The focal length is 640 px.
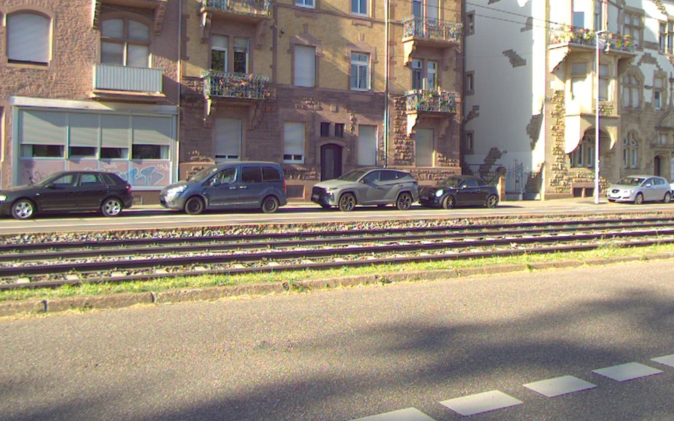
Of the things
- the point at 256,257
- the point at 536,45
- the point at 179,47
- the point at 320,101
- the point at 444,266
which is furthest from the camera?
the point at 536,45

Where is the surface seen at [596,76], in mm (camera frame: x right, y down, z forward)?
(15145, -7509, 36513)

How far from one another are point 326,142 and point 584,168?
1711cm

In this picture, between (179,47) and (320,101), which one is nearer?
(179,47)

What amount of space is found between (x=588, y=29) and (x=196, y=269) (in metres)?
33.0

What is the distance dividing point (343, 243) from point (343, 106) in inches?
723

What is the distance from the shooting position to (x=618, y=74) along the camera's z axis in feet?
128

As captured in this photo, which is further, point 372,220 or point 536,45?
point 536,45

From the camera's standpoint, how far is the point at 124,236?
1301 cm

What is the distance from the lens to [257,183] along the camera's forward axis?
22.6 metres

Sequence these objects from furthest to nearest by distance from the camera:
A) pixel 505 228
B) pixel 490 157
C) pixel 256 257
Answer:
pixel 490 157 > pixel 505 228 > pixel 256 257

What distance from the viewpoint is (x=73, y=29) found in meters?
23.6

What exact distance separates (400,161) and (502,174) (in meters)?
10.0

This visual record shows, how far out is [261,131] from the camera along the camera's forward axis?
27.6 m

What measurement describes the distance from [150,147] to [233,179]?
5877 mm

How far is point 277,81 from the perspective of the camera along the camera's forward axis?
1099 inches

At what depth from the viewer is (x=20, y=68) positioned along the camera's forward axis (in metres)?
22.9

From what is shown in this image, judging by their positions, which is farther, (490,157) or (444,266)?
(490,157)

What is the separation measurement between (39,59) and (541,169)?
26.0 metres

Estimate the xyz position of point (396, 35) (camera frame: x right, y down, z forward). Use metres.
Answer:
(2.92, -8.20, 30.57)

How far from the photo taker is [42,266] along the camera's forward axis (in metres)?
9.48

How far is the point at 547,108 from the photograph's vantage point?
3566 centimetres

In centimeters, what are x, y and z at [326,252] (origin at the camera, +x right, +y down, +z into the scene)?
(-18, 73, 1170)
